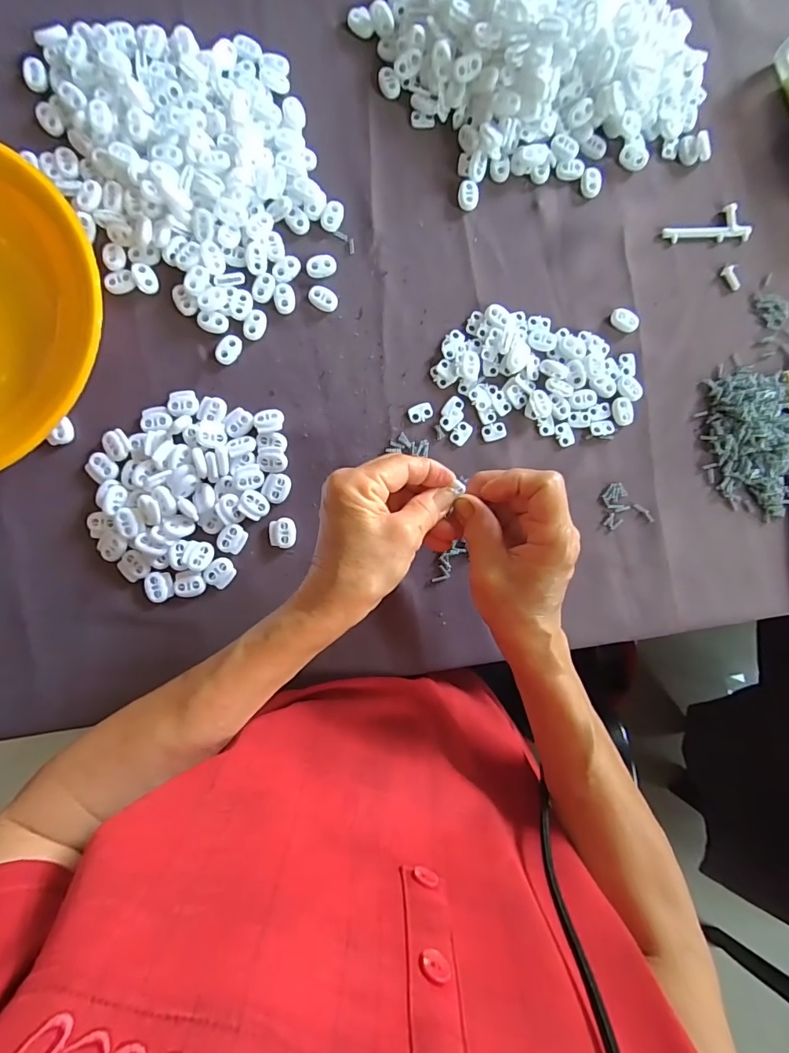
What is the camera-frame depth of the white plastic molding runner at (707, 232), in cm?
38.7
